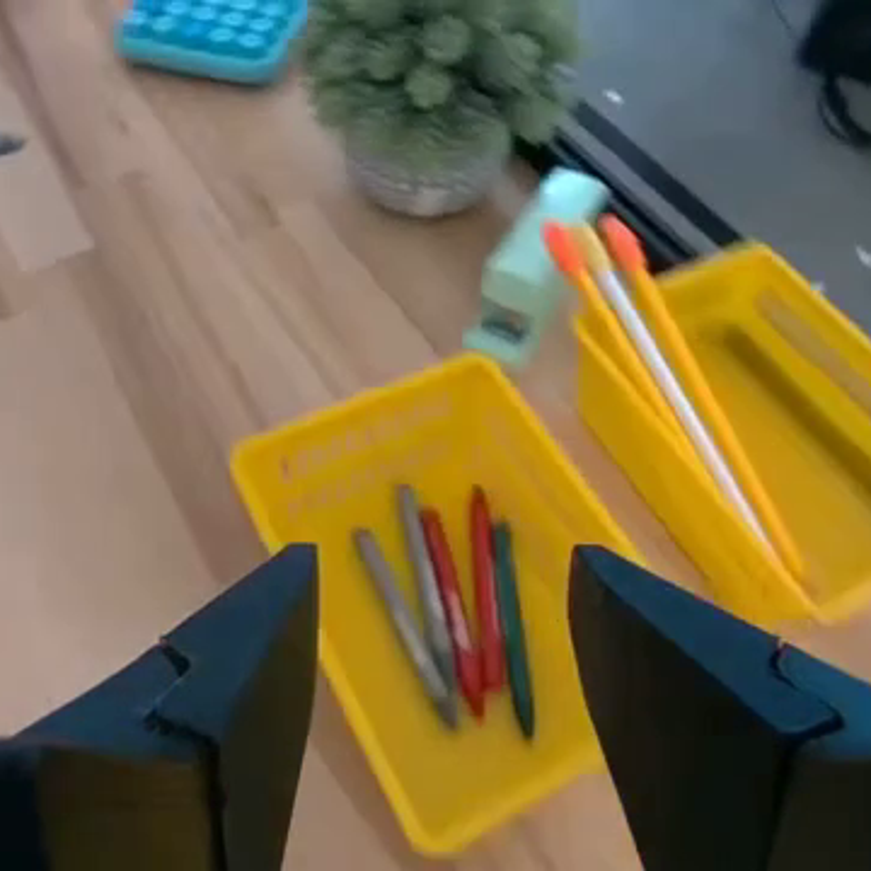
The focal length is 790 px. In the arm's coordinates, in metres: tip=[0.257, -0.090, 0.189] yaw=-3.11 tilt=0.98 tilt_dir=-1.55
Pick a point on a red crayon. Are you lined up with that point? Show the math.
Red crayon: at (468, 661)
Where the gripper would land if it went straight down: (407, 797)
Gap right in the image ~ 0.026 m
Gap up in the image ~ 0.057 m
Image right, in the arm's axes = (cos(yaw), sin(yaw)) = (cos(-3.11), sin(-3.11)) = (-1.000, -0.032)
Image up, in the arm's axes = (-sin(yaw), cos(yaw)) = (0.032, -1.000)
Move = gap right * image right + gap up * image up = 0.026 * (-1.000, -0.032) + 0.057 * (0.032, -1.000) = (-0.024, -0.058) m
New position = tip + move = (0.257, -0.090) + (-0.024, -0.058) = (0.233, -0.148) m
Length of the move = sqrt((-0.024)**2 + (-0.058)**2) = 0.063 m
Lined up (within 0.02 m)? 0.063 >= 0.02, so no
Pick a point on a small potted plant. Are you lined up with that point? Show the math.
Small potted plant: at (436, 73)
Where the gripper would land if it went straight down: (407, 797)
Gap right in the image ~ 0.014 m
Gap up in the image ~ 0.288 m
Image right, in the arm's axes = (cos(yaw), sin(yaw)) = (cos(-3.11), sin(-3.11)) = (-1.000, -0.032)
Image up, in the arm's axes = (-sin(yaw), cos(yaw)) = (0.032, -1.000)
Move = gap right * image right + gap up * image up = 0.014 * (-1.000, -0.032) + 0.288 * (0.032, -1.000) = (-0.005, -0.288) m
New position = tip + move = (0.257, -0.090) + (-0.005, -0.288) = (0.252, -0.378) m
Length of the move = sqrt((-0.005)**2 + (-0.288)**2) = 0.288 m
Lined up (within 0.02 m)? 0.288 >= 0.02, so no
